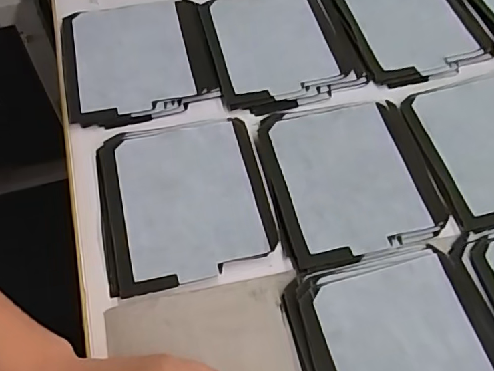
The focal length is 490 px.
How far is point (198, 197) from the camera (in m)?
0.404
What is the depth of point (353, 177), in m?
0.421
